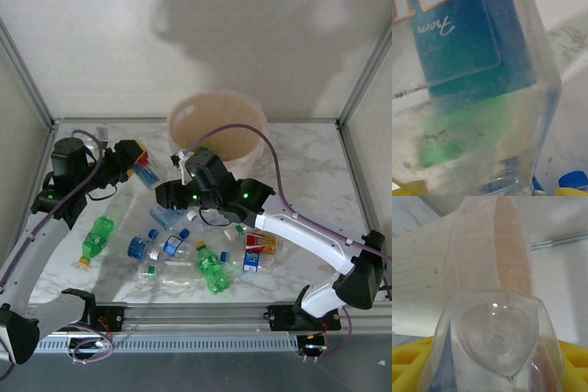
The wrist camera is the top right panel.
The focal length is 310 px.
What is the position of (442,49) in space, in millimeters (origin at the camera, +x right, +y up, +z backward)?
(-10, 10, -63)

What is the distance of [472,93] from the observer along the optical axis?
0.208 feet

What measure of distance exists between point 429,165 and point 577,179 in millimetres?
277

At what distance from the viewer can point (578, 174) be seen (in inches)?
12.72

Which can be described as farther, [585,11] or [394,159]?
[585,11]

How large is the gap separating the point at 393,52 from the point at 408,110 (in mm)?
13

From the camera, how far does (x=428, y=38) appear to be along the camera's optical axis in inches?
2.50

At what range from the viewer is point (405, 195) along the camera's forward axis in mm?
83

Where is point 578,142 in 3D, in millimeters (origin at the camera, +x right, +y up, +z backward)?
(103, -51, -363)

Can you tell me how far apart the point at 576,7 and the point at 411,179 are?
15.83 inches

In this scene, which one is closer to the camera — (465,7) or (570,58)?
(465,7)

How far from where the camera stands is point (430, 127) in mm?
65

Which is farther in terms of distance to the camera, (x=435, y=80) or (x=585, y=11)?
(x=585, y=11)

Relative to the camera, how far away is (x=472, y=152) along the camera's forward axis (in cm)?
7.1

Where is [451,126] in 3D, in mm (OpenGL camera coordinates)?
(-8, -6, -66)

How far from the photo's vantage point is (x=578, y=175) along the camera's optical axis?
1.058 ft

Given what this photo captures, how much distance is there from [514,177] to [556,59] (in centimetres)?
35.1

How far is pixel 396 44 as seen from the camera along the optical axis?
0.065 metres

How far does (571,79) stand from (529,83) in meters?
0.341

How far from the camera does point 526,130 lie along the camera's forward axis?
7.3 centimetres
